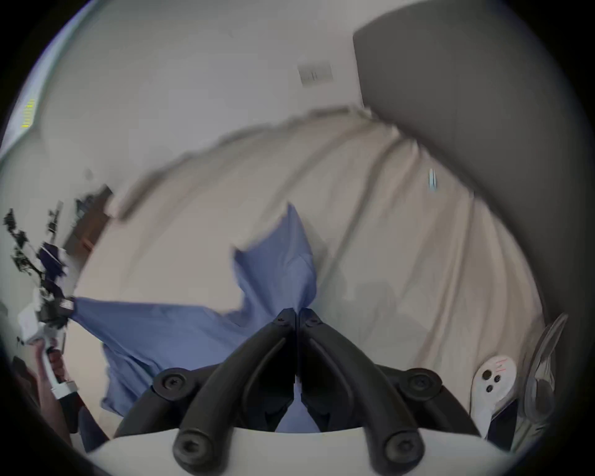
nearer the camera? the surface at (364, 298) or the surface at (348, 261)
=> the surface at (364, 298)
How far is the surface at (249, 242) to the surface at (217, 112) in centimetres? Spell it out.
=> ninety-eight centimetres
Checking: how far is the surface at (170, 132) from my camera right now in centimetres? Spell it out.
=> eighty-four centimetres
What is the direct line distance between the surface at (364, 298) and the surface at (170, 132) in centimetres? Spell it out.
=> one hundred thirty-nine centimetres
